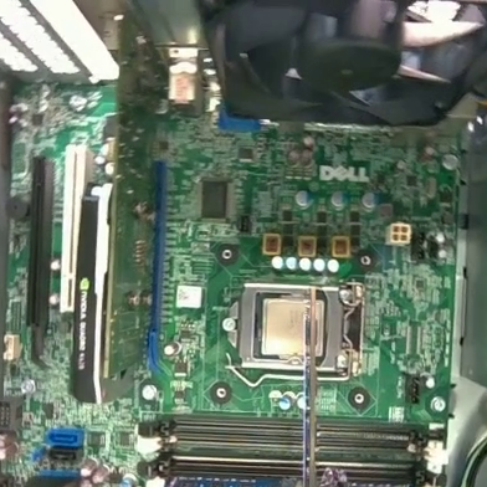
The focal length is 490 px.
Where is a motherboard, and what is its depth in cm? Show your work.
Pixel: (186, 235)
Endpoints: (9, 272), (452, 305)
Size in the image = √((452 − 9)² + (305 − 272)²) = 444 px
Actual size ≈ 24.3 cm
Distance = focal length × actual size / size in the image = 490 × 24.3 / 444 = 26.8 cm
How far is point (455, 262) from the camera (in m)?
0.268
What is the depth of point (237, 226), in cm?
26.6
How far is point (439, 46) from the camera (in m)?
0.180
